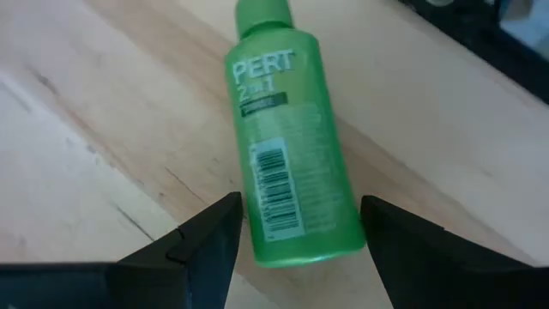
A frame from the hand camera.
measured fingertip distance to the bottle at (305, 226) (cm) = 3
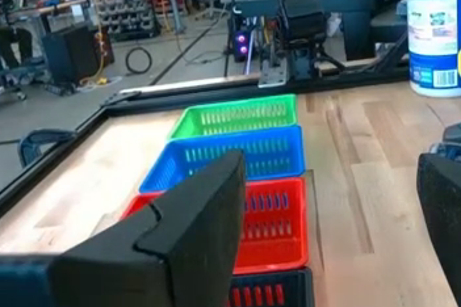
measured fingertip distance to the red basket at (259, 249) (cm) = 24
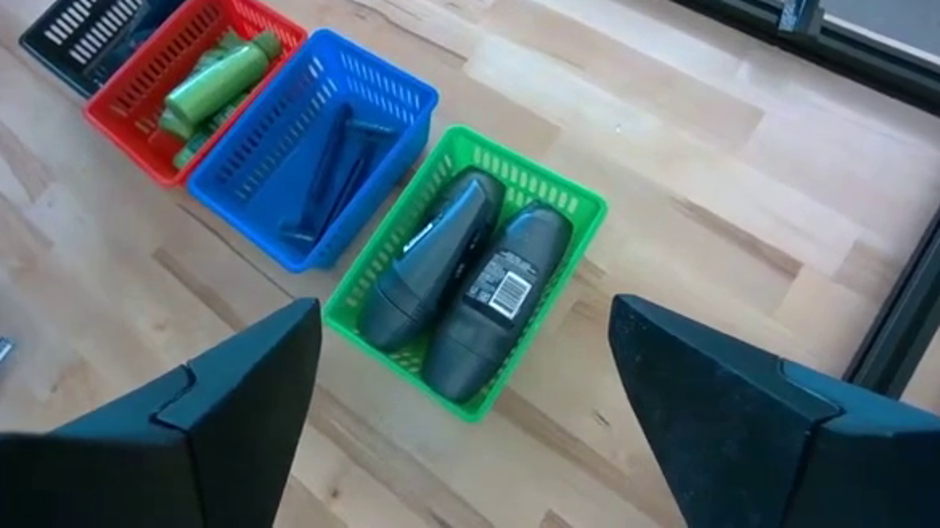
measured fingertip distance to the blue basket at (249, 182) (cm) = 33
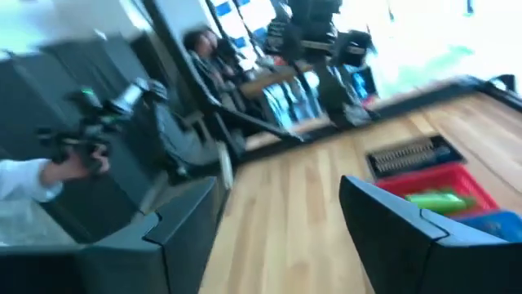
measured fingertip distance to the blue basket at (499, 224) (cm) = 41
